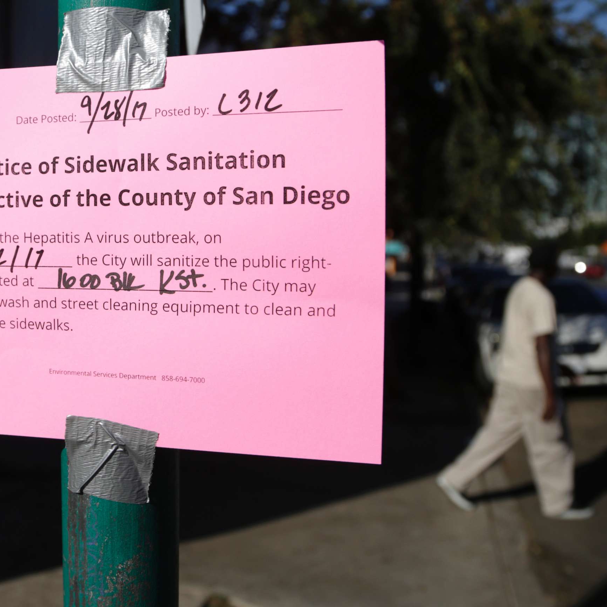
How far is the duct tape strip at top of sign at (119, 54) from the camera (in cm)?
44.8
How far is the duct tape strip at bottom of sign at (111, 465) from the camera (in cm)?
45.9
